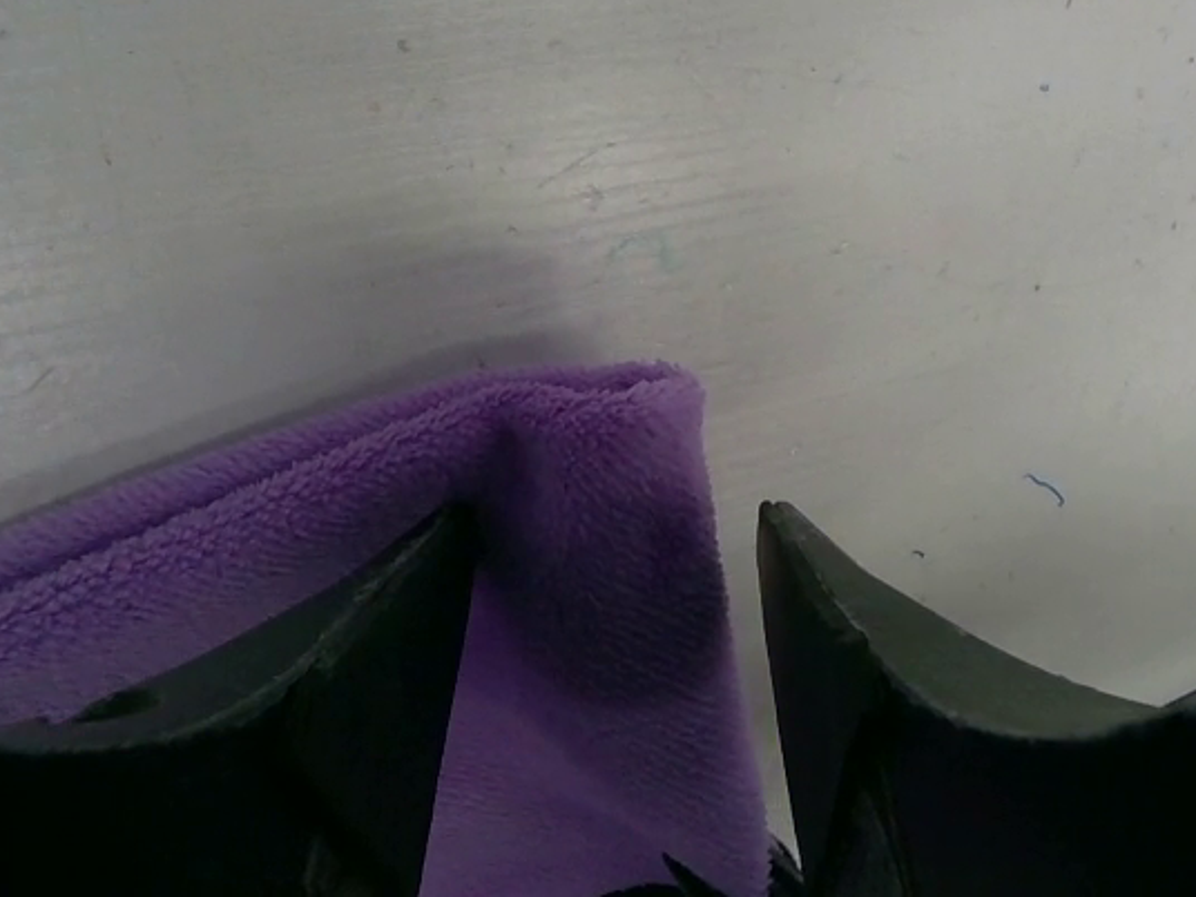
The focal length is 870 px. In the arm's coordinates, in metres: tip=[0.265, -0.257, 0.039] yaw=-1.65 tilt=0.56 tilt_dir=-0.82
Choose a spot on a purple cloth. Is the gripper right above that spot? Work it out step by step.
Purple cloth: pixel (599, 746)
Where the gripper would land: (618, 512)
Offset right in the picture: about -0.009 m
Offset up in the picture: about -0.039 m
Picture right, in the arm's axes = (cos(yaw), sin(yaw)) = (cos(-1.65), sin(-1.65)) = (-0.079, -0.997)
Picture up, in the arm's axes = (-sin(yaw), cos(yaw)) = (0.997, -0.079)
Move = offset right * picture right + offset up * picture up = -0.009 * (-0.079, -0.997) + (-0.039) * (0.997, -0.079) = (-0.038, 0.012) m
Target = tip + move = (0.265, -0.257) + (-0.038, 0.012) = (0.227, -0.245) m
Distance to move = sqrt((-0.038)^2 + 0.012^2) = 0.040 m
Lined up (within 0.02 m)? 0.040 >= 0.02, so no
